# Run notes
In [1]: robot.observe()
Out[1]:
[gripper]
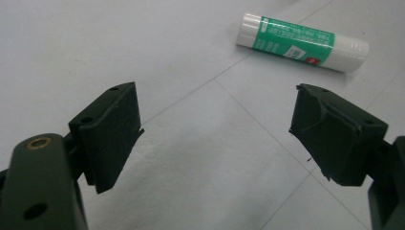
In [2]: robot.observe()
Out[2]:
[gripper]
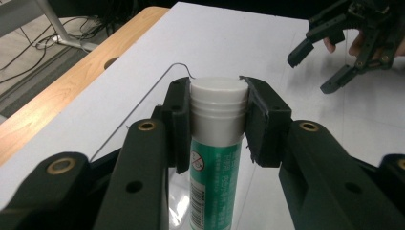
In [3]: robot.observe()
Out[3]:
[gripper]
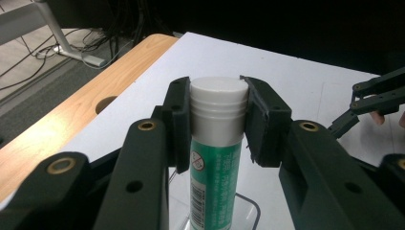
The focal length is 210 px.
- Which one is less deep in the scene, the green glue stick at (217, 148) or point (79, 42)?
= green glue stick at (217, 148)
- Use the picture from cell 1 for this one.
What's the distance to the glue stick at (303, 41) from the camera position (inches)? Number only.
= 6.1
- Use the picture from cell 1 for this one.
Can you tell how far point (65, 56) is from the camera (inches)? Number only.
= 6.3
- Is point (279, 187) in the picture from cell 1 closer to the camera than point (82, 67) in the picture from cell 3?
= Yes.
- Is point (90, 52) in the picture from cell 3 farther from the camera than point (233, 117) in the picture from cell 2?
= Yes.
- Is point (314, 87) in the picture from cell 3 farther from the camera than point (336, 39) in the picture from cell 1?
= Yes.
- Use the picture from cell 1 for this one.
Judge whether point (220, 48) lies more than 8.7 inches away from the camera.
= No.
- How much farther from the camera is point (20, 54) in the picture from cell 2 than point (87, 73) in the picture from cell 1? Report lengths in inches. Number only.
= 54.7
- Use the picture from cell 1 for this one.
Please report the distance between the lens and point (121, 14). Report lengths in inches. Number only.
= 7.3
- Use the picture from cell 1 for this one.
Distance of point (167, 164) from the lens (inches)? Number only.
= 5.0
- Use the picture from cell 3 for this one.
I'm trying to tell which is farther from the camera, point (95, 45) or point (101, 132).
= point (95, 45)
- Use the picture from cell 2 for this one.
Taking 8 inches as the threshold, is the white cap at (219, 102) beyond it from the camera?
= No.
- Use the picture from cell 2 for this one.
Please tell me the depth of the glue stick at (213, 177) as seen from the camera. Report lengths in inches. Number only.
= 3.8
